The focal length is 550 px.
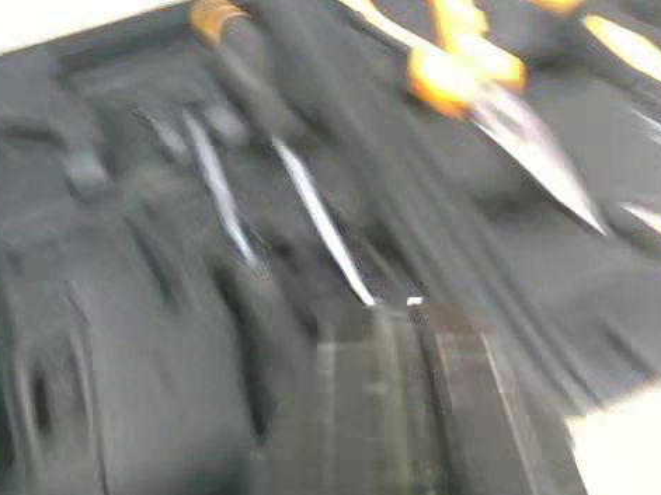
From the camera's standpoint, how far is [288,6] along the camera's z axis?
0.787 feet

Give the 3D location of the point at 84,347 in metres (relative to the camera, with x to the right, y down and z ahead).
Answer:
(-0.076, 0.031, 0.173)

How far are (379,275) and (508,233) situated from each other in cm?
4.4

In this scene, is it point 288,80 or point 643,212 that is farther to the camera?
point 288,80

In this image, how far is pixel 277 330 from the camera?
168 millimetres

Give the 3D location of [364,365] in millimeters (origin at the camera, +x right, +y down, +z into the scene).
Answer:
(4, 15, 68)

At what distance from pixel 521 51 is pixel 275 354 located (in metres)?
0.154

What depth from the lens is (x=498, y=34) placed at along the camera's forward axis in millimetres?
222

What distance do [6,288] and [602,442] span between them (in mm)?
196

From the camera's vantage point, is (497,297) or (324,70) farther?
(324,70)

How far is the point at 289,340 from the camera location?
0.166 meters

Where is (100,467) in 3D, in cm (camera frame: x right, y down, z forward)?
(-6.3, 6.1, 15.2)

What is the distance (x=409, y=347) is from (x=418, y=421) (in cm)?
1.1

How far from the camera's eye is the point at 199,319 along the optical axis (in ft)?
0.570

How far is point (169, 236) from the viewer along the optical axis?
0.628 feet

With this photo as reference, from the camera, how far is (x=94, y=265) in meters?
0.188

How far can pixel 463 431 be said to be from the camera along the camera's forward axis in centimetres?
6.0

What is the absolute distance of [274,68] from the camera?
0.740ft

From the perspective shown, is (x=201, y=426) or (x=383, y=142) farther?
(x=383, y=142)

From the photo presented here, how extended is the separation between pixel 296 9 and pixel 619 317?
0.177 metres

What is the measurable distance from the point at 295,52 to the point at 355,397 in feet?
0.620
